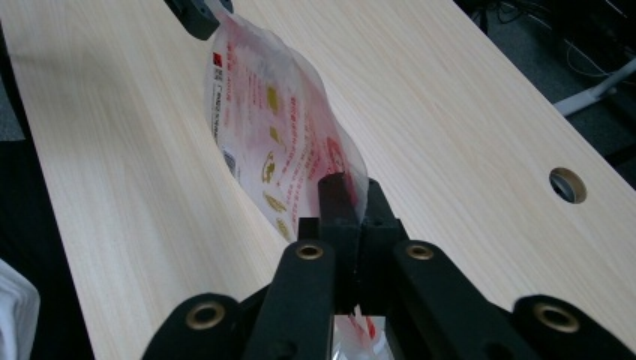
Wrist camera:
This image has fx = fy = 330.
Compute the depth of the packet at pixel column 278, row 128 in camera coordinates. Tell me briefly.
14.9 cm or so.
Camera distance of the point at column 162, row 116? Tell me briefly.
About 34.8 cm.
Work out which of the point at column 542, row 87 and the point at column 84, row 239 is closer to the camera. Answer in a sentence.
The nearer one is the point at column 84, row 239.
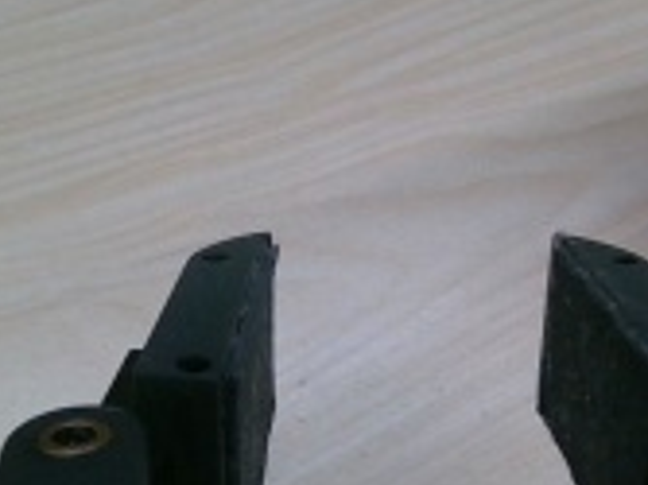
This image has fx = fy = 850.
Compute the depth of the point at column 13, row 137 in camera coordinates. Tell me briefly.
21.3 cm or so.
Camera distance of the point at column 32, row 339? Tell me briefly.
About 17.8 cm.
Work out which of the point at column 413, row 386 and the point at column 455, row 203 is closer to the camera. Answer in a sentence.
The nearer one is the point at column 413, row 386.
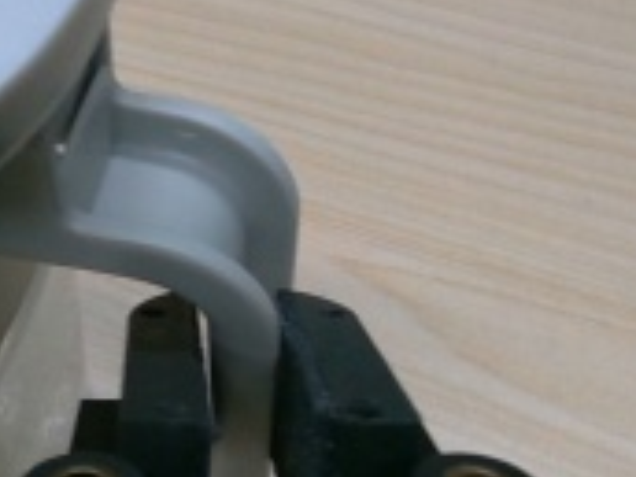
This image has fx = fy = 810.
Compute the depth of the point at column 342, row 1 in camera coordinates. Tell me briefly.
28.0 cm or so.
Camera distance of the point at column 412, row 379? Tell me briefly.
About 18.3 cm.
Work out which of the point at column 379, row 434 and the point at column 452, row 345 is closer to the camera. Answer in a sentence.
The nearer one is the point at column 379, row 434.
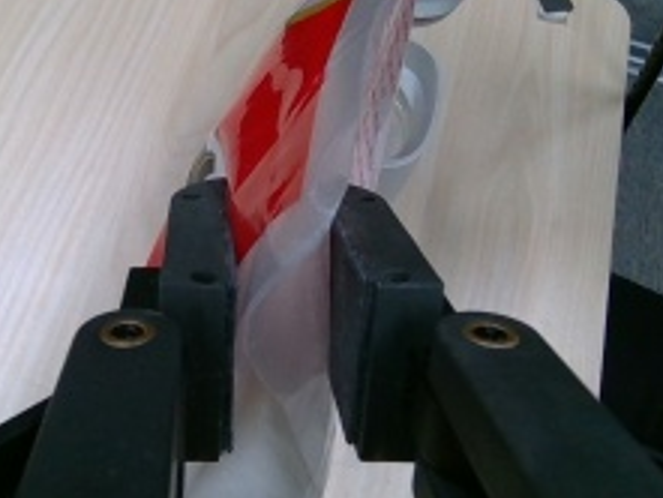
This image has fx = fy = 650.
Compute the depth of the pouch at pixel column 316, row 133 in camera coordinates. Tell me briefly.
10.6 cm or so.
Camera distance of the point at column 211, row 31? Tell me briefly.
About 41.5 cm.
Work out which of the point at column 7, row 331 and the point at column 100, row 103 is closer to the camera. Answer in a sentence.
The nearer one is the point at column 7, row 331.
